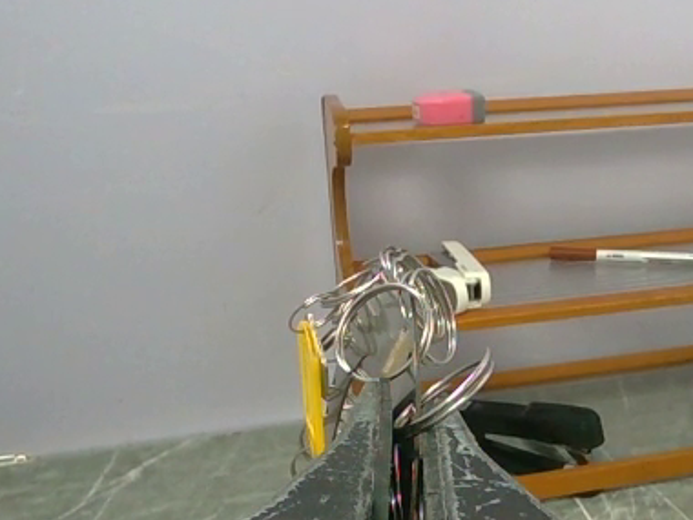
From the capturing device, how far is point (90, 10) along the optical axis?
0.583 m

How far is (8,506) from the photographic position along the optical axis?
625 millimetres

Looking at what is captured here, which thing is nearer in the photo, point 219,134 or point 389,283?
point 389,283

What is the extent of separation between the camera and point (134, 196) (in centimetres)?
63.3

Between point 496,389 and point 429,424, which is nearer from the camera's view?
point 429,424

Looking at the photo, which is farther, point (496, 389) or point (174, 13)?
point (496, 389)

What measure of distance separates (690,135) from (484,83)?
22.0cm

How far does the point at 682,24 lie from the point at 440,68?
0.746ft

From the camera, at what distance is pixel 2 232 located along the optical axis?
635mm

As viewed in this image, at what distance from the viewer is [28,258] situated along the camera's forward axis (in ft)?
2.113

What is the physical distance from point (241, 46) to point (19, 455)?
1.431ft

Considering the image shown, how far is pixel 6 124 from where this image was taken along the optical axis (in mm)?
606

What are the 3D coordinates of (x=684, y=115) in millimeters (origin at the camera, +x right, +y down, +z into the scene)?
(267, -114, 548)

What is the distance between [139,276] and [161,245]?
0.118ft

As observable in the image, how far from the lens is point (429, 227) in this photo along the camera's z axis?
68.2 centimetres

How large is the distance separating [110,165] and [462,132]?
29.6 centimetres

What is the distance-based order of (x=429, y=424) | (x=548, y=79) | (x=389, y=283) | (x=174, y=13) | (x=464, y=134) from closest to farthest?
(x=429, y=424) → (x=389, y=283) → (x=464, y=134) → (x=174, y=13) → (x=548, y=79)

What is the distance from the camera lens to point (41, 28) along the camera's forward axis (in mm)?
585

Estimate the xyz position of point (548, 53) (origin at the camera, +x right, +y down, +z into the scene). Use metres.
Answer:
(0.177, -0.180, 0.627)

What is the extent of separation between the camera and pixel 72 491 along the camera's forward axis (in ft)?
2.082

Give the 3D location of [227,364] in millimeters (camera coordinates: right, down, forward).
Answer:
(-113, 101, 696)

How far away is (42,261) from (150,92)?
0.177 meters

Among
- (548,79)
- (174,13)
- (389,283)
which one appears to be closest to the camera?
(389,283)
